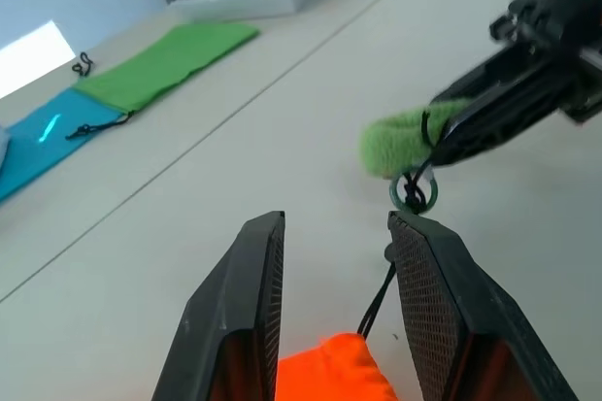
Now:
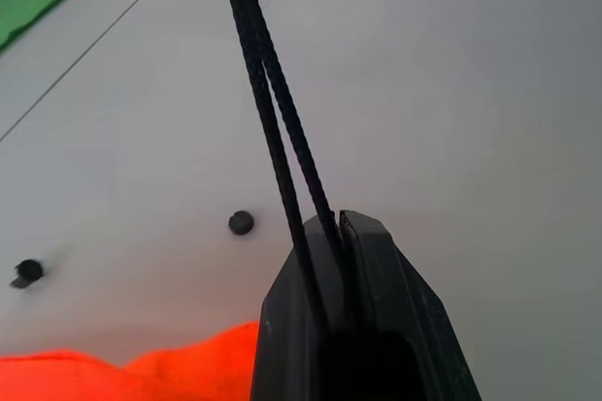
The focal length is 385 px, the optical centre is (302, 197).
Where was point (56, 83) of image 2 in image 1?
[232, 126]
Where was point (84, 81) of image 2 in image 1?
[256, 130]
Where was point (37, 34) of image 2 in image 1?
[214, 81]
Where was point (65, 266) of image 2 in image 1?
hidden
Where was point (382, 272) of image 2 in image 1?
on the gripper
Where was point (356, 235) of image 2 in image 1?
on the gripper
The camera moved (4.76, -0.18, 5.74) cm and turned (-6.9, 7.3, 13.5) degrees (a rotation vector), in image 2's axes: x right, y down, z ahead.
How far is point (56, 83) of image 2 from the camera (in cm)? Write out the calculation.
Same point in image 1: (232, 126)
Lens distortion: small
Without the rotation = (232, 126) rotated by (6.9, -7.3, -13.5) degrees = (156, 99)
Disparity in x = 156 - 56 = 100 px
Pixels from centre = 156 - 302 = -146 px
Depth = (focal length * move right - pixels from centre * move ahead) / disparity = (385 * 4.76 - (-146) * 5.74) / 100 = (1832.6 - (-838.04)) / 100 = 2670.64 / 100 = 26.7 cm
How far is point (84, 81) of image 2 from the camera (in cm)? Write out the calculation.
Same point in image 1: (256, 130)
Lens distortion: small
Without the rotation = (256, 130) rotated by (6.9, -7.3, -13.5) degrees = (183, 98)
Disparity in x = 183 - 84 = 99 px
Pixels from centre = 183 - 302 = -119 px
Depth = (focal length * move right - pixels from centre * move ahead) / disparity = (385 * 4.76 - (-119) * 5.74) / 99 = (1832.6 - (-683.06)) / 99 = 2515.66 / 99 = 25.4 cm
